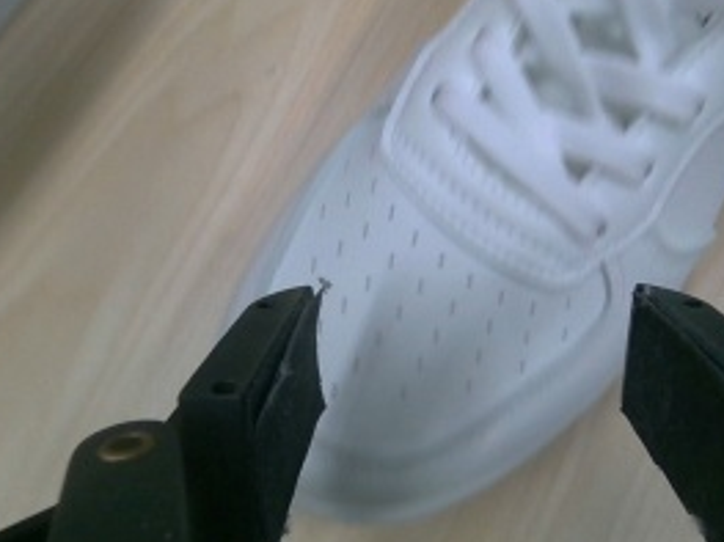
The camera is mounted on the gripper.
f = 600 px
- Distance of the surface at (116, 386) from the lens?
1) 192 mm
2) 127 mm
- 1)
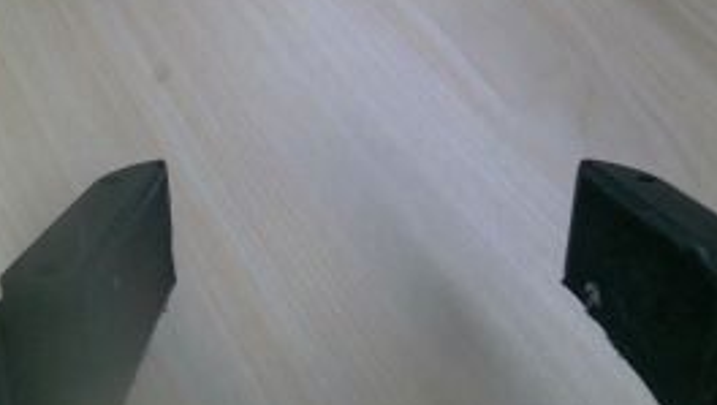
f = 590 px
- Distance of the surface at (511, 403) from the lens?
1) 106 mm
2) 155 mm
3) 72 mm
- 2)
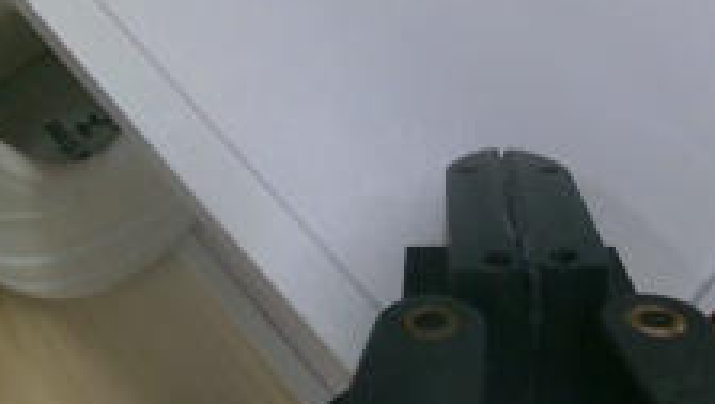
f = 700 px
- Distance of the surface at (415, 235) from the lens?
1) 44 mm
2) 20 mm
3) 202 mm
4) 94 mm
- 4)
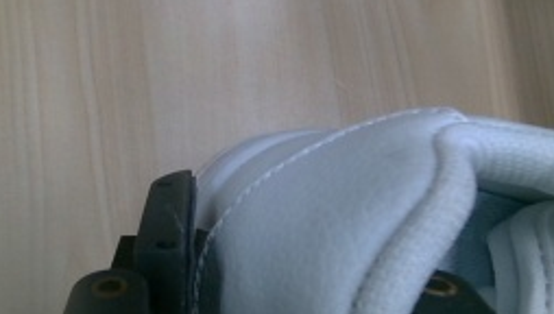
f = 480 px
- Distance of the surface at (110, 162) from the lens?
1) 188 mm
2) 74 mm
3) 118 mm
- 1)
